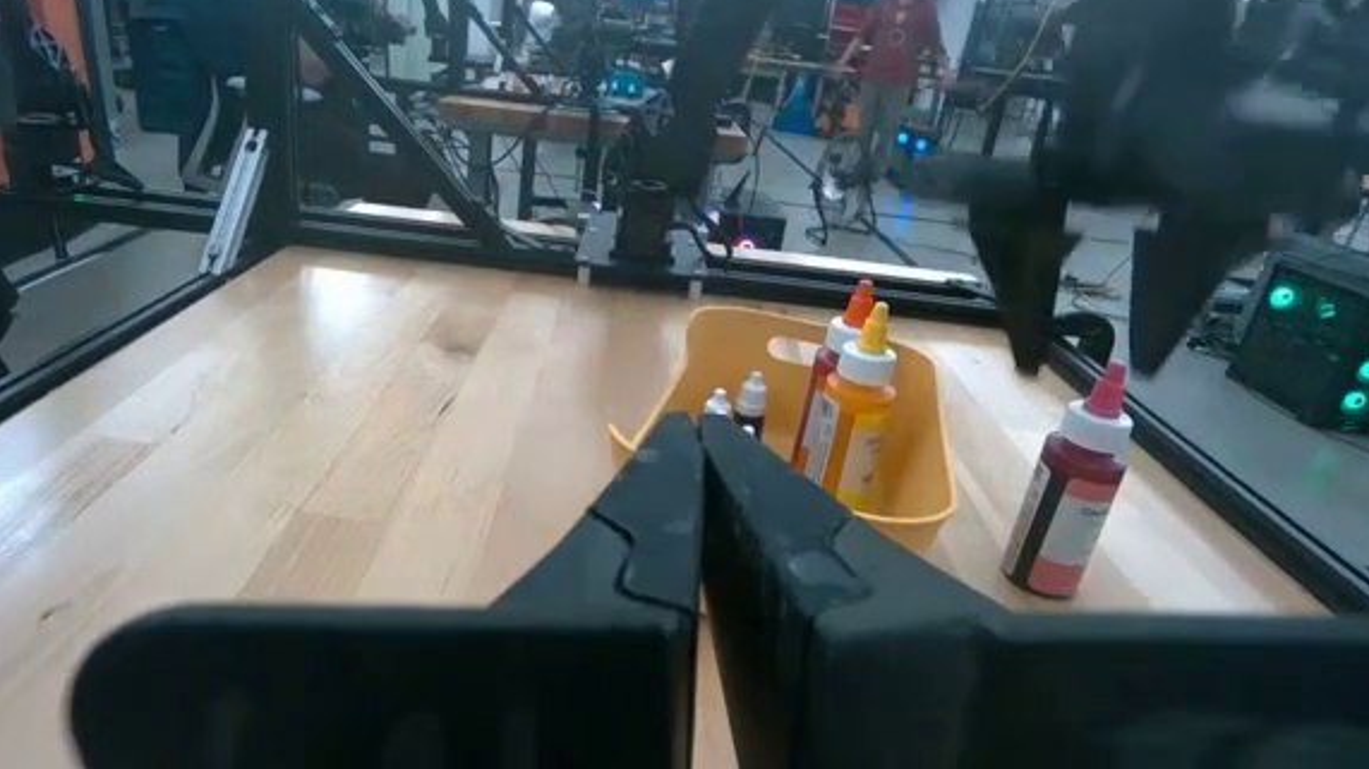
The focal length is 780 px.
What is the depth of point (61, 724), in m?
0.261
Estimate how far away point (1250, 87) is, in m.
0.291
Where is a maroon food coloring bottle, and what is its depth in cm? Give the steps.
Pixel: (1068, 509)
Endpoints: (1035, 592), (1120, 363)
Apparent span = sqrt((1120 - 1035)^2 + (592 - 363)^2) = 244 px
True span ≈ 11.9 cm
Depth = focal length * true span / apparent span = 780 * 11.9 / 244 = 38.0 cm
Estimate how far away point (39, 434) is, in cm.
41.8
